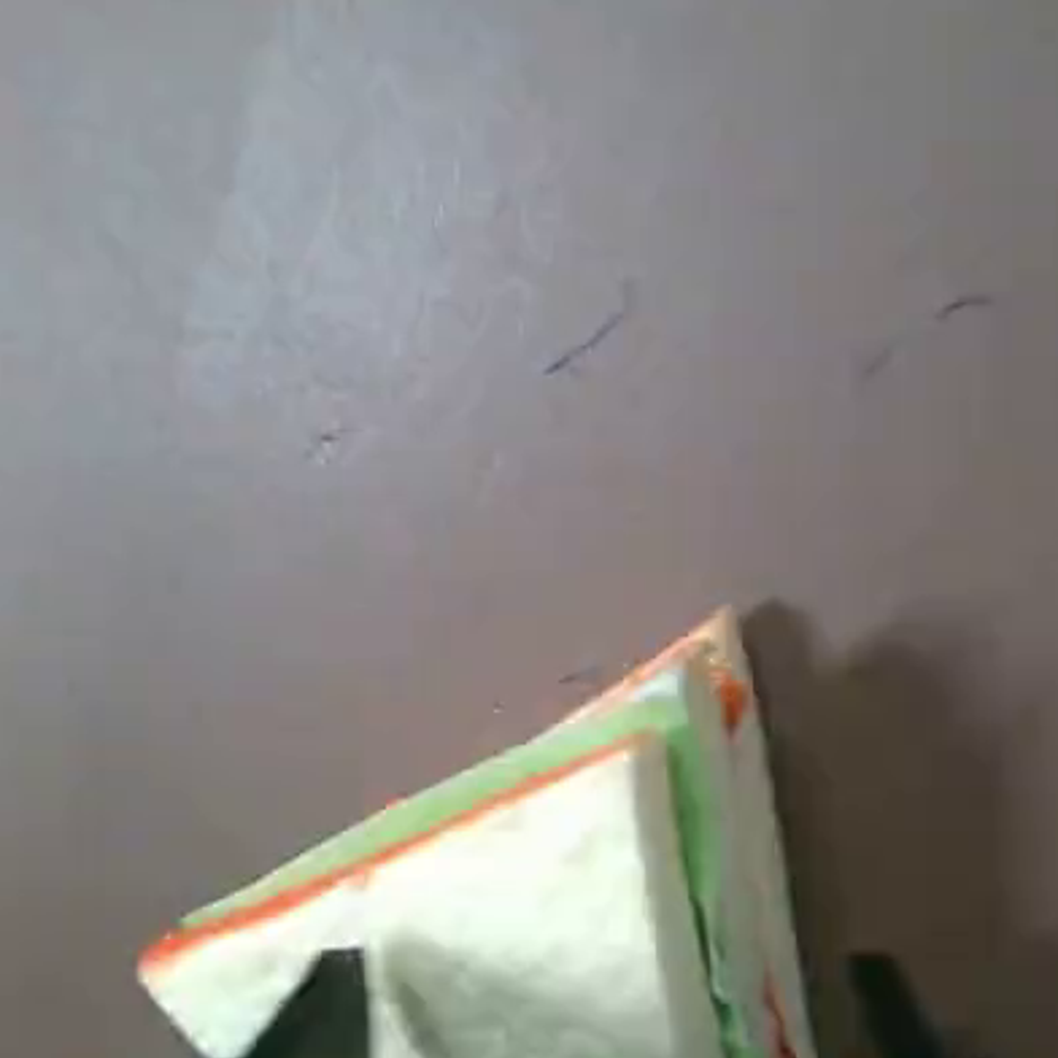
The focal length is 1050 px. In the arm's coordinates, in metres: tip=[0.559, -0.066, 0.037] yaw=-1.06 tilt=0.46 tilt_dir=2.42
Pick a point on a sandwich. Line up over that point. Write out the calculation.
Sandwich: at (530, 1021)
Going straight down, the gripper lands at: (612, 985)
Error right in the image ≈ -0.003 m
Error up in the image ≈ 0.005 m, ignoring height (the point only appears below the landing spot because of the viewpoint)
Image right, in the arm's axes = (cos(yaw), sin(yaw)) = (cos(-1.06), sin(-1.06)) = (0.489, -0.872)
Image up, in the arm's axes = (-sin(yaw), cos(yaw)) = (0.872, 0.489)
Move = error right * image right + error up * image up = -0.003 * (0.489, -0.872) + 0.005 * (0.872, 0.489) = (0.003, 0.005) m
New position = tip + move = (0.559, -0.066) + (0.003, 0.005) = (0.562, -0.061) m
Length of the move = sqrt(0.003^2 + 0.005^2) = 0.006 m
Lined up before the move (within 0.02 m)? 0.006 < 0.02, so yes
